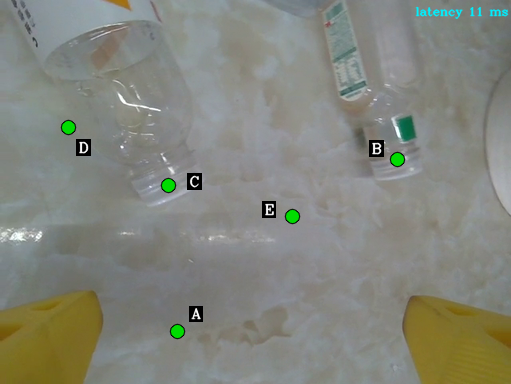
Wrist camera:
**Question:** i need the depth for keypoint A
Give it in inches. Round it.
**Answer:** 9 inches

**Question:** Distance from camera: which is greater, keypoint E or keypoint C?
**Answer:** Keypoint E

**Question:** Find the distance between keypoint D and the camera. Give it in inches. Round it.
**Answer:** 8 inches

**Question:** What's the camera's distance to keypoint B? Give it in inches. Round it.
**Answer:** 10 inches

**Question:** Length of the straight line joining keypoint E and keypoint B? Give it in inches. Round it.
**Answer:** 4 inches

